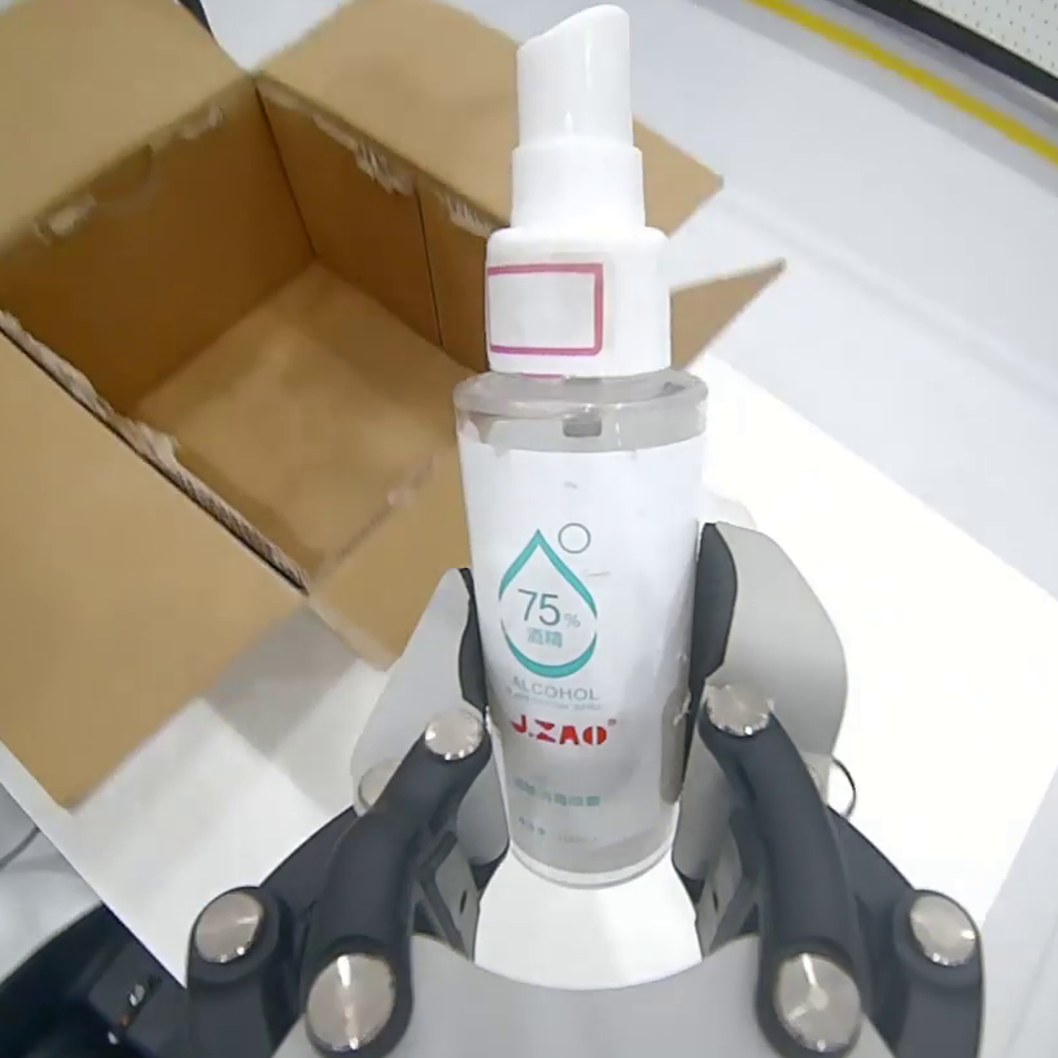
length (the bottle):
142 mm.
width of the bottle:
36 mm.
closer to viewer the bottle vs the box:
The bottle.
